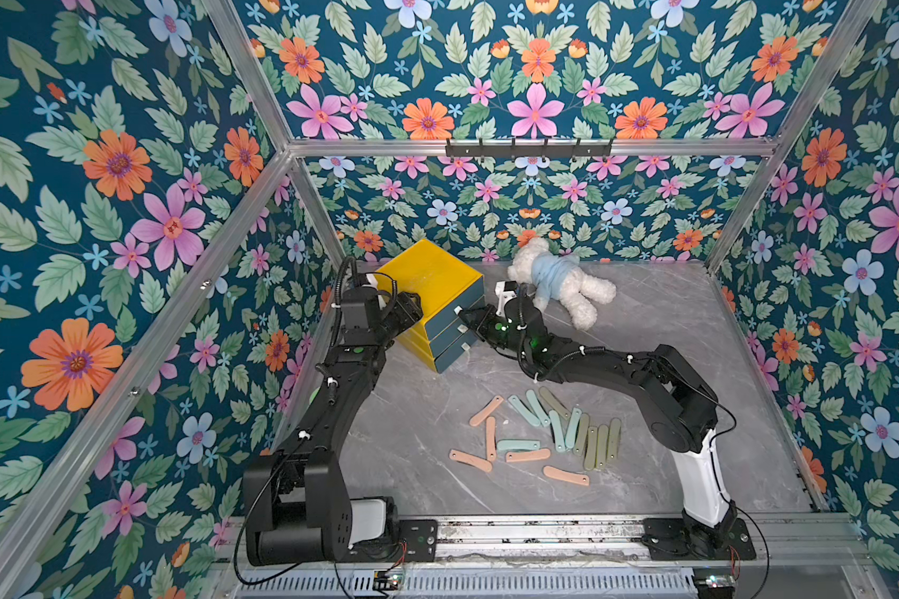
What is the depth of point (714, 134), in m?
0.939
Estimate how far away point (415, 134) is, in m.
0.932
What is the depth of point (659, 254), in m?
1.237
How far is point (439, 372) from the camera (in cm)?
97.6
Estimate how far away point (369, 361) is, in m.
0.605
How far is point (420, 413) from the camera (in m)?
0.924
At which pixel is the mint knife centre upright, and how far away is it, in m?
(559, 442), 0.870 m
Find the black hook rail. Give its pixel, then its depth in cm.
(481, 150), 93.6 cm
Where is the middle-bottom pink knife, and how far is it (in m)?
(511, 457), 0.850 m
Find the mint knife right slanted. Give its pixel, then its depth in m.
(574, 423), 0.896 m
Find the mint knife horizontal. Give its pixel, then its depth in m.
(503, 446), 0.863 m
